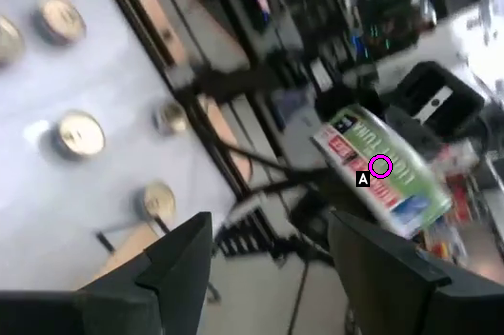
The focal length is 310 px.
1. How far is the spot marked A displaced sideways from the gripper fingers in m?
Right: 0.083 metres
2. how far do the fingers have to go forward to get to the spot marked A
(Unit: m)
0.097 metres
